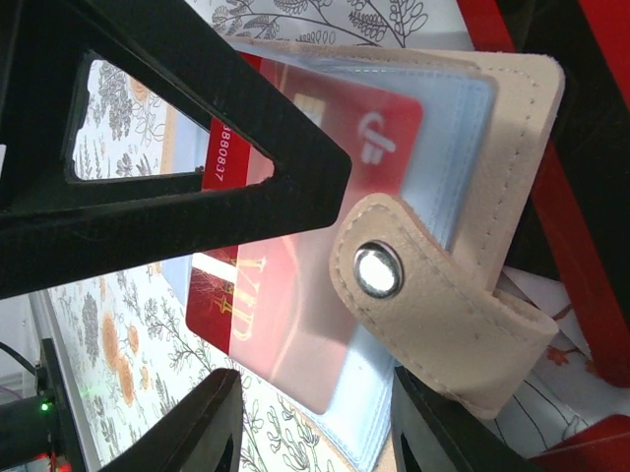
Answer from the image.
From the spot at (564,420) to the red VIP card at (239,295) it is 8 centimetres.
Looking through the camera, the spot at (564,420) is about 7 centimetres away.
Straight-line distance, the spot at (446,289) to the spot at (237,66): 5 centimetres.
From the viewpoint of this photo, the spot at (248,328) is 12 centimetres away.
